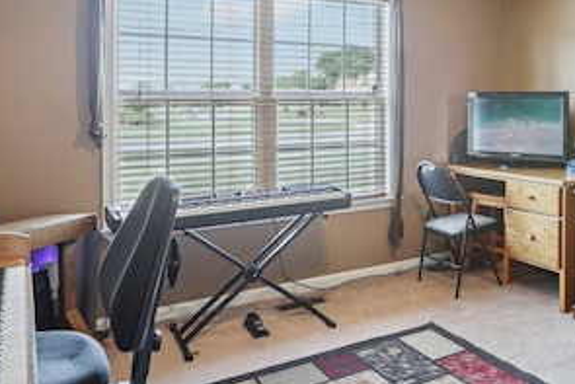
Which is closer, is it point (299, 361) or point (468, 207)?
point (299, 361)

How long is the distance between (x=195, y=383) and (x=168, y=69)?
5.76 ft

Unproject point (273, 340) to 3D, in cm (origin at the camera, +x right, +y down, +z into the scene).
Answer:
(-4, 78, 331)

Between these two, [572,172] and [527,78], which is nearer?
[572,172]

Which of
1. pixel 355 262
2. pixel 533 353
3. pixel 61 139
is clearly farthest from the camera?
pixel 355 262

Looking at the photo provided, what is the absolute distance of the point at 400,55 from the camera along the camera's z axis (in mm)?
4013

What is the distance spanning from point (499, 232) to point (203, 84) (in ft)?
7.65

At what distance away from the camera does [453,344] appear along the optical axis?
3.04 m

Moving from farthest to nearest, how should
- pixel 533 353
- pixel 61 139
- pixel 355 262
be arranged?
pixel 355 262
pixel 61 139
pixel 533 353

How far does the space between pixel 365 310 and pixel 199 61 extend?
1834 millimetres

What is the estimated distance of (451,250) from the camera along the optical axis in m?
4.40

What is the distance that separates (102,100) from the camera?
135 inches

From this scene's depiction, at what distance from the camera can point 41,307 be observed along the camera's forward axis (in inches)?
125

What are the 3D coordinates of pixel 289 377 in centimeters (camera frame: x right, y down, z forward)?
(4, 85, 289)

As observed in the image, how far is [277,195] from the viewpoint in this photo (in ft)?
11.3

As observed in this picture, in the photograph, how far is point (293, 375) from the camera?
290cm

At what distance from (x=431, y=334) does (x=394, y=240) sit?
1.16 m

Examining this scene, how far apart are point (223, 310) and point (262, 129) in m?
1.14

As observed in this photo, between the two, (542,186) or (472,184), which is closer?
(542,186)

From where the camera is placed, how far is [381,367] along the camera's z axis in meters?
2.88

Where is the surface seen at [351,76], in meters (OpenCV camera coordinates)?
(0.46, -0.82, 4.03)

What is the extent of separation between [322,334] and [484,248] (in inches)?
58.7

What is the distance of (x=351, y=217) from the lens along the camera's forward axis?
4.12m
